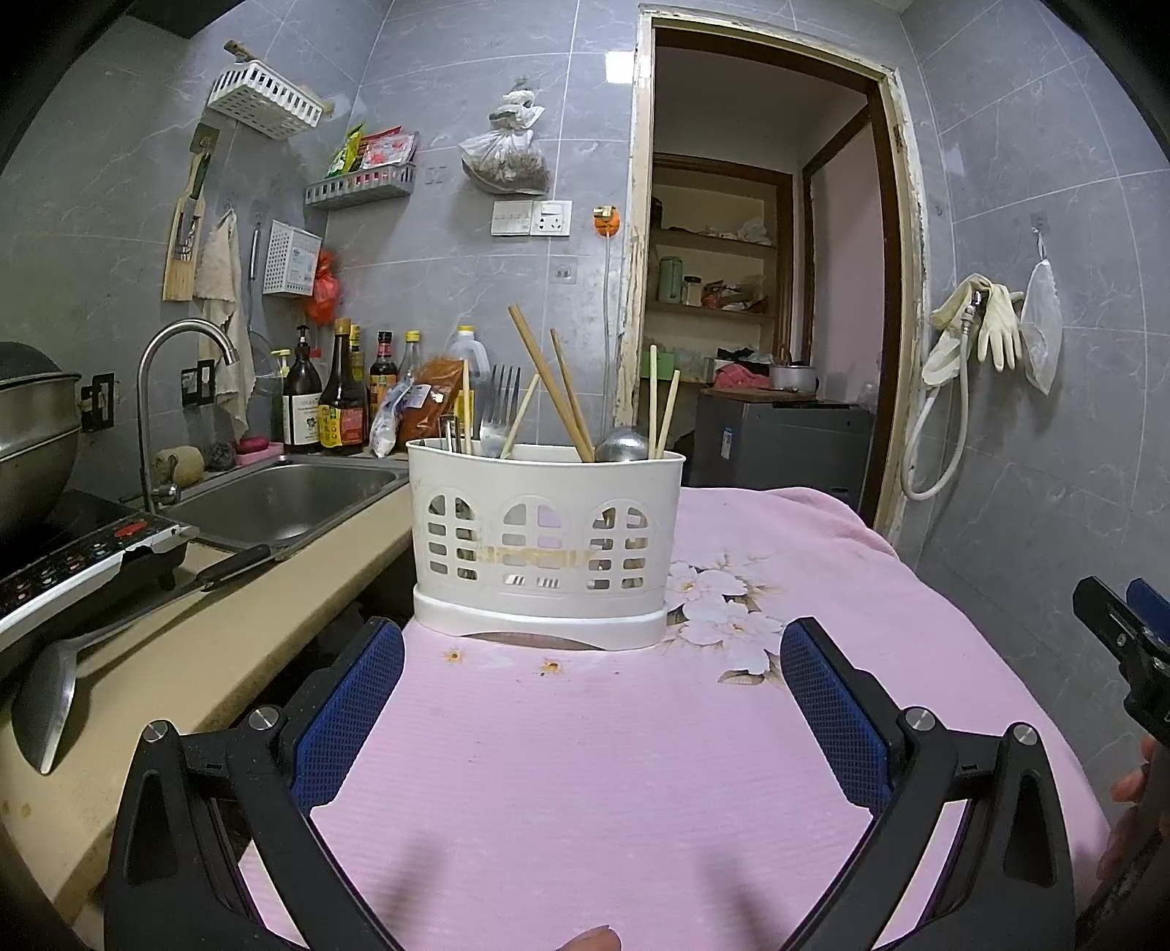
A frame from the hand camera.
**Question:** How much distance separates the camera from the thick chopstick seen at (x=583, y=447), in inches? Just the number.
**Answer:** 11.8

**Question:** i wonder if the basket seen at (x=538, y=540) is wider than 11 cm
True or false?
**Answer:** true

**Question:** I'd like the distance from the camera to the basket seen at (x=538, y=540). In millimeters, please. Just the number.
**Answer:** 271

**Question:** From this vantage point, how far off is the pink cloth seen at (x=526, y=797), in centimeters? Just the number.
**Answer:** 16.8

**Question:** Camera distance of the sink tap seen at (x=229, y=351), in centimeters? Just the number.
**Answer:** 44.0

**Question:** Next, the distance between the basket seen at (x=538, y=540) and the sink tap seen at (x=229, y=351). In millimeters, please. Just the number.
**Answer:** 531

